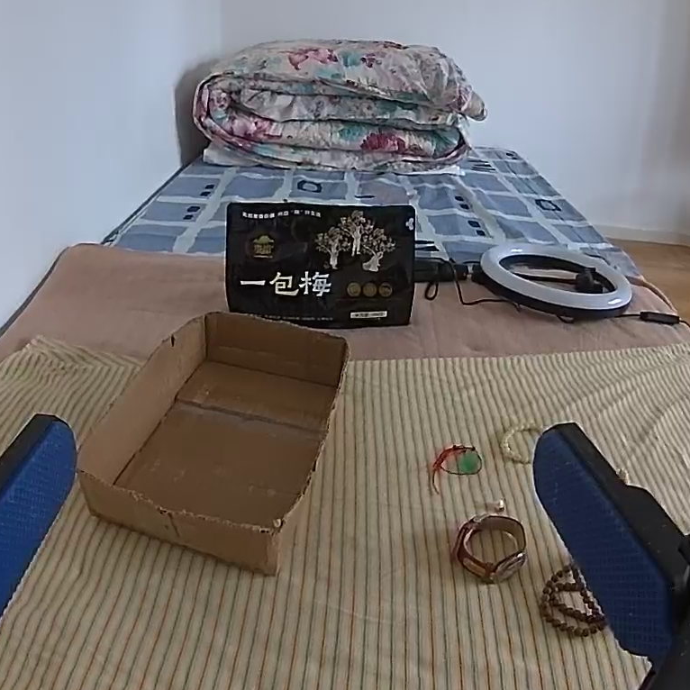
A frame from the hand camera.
If the robot turned its wrist camera as little as possible so that the cardboard box located at (x=204, y=455) ended up dead centre, would it turn left or right?
left

Imagine arms parked at each side of the frame. Which arm, left or right, would need to stretch less to reach the cardboard box located at (x=204, y=455)?
left

